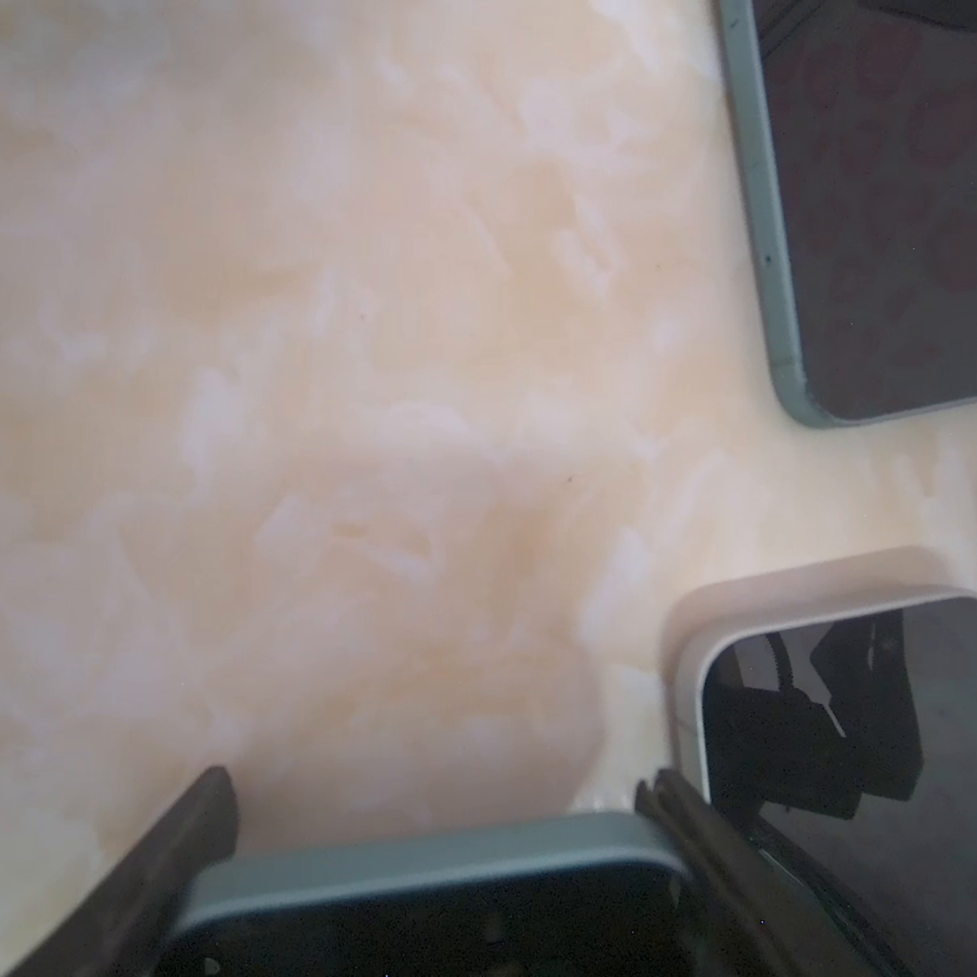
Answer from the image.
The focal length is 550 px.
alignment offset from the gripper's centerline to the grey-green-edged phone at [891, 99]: 89mm to the right / 103mm up
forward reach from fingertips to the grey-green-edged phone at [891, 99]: 62mm
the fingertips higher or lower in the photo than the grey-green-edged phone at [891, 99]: lower
